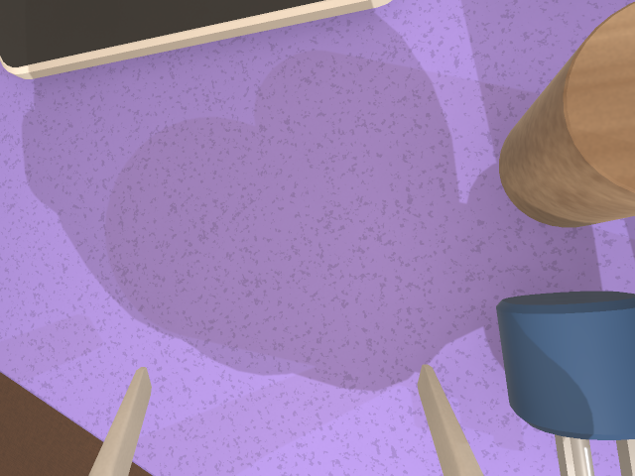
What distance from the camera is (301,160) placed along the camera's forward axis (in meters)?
0.149

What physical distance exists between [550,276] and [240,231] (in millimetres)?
94

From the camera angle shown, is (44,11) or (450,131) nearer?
(450,131)

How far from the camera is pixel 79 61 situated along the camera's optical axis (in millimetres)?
159

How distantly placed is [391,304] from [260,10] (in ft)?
0.336

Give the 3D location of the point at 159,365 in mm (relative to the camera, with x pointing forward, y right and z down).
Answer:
(154, -55, 44)

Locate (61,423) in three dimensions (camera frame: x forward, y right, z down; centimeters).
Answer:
(102.3, -60.1, 43.6)

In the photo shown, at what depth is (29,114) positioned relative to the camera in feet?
0.557

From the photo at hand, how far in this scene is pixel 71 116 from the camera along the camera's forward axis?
166 mm

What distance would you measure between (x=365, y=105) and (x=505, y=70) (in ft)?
0.136

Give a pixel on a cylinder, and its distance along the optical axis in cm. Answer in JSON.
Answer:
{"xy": [615, 123], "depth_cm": 8.1}

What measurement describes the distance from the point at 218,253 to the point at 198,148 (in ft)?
0.123

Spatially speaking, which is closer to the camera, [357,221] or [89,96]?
[357,221]

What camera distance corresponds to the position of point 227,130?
15.4 cm

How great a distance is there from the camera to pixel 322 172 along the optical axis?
14.7 cm

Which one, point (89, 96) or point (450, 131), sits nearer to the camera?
point (450, 131)

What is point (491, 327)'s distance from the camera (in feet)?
0.446

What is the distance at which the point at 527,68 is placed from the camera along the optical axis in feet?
0.453

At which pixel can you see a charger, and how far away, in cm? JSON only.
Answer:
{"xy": [584, 372], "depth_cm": 10.0}
